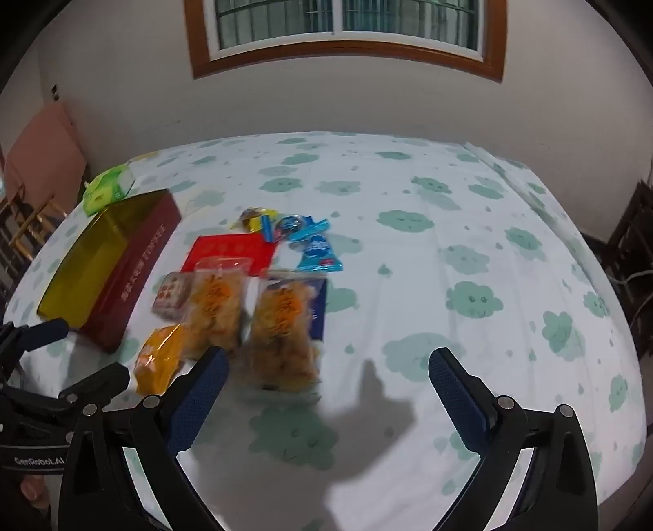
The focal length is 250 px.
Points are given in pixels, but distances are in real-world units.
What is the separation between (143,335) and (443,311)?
296mm

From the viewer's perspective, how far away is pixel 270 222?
0.891 ft

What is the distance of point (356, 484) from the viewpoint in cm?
12.6

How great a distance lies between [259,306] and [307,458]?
0.117 metres

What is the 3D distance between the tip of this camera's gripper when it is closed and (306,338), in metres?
0.040

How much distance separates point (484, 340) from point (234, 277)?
224 mm

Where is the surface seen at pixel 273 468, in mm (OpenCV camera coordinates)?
(-37, 132, 134)

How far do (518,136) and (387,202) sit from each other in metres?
1.181

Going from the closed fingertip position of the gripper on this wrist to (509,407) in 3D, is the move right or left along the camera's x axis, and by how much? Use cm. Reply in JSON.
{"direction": "right", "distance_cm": 5.9}

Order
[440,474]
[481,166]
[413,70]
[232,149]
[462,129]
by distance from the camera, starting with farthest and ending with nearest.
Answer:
[462,129] > [413,70] > [232,149] > [481,166] > [440,474]

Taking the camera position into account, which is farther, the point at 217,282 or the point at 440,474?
the point at 217,282

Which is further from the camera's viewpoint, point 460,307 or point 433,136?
point 433,136

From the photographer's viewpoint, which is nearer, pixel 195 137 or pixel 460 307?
pixel 460 307

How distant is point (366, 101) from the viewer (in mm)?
943

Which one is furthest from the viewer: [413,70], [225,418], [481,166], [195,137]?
[195,137]

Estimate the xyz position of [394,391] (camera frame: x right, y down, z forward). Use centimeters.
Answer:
(5.0, 8.6, 17.0)

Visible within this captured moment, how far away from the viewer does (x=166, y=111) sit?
3.427 feet

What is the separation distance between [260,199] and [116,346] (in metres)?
0.271

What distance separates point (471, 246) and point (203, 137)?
149.8 cm

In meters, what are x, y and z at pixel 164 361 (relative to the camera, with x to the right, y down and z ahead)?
(-0.124, 0.064, 0.155)

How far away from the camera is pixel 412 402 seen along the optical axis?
6.41 inches

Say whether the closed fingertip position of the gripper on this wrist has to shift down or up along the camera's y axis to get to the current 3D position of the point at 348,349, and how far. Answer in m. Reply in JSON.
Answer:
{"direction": "down", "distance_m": 0.021}

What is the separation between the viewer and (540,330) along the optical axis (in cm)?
18.8

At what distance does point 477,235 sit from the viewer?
281 millimetres

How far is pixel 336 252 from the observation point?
265mm

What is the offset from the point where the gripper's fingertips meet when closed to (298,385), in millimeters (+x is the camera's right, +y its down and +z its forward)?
(-21, 36, 29)

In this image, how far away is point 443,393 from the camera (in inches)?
3.45
